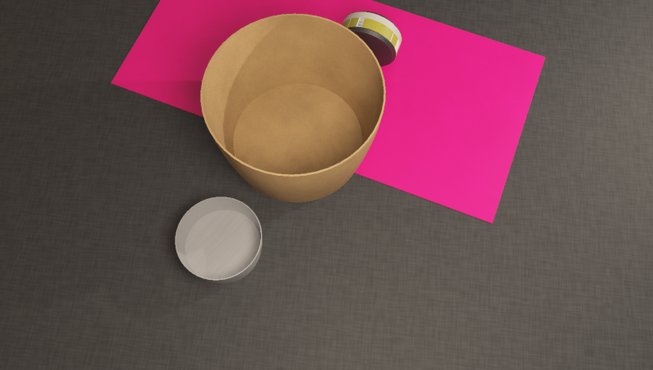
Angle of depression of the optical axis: 69°
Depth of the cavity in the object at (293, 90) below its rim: 13 cm
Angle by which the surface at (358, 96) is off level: 80°
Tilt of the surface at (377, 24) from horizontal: 12°
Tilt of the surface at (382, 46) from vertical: 1°
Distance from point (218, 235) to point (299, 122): 19 cm
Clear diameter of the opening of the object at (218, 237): 10 cm
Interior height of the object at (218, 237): 4 cm
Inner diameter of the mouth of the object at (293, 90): 21 cm
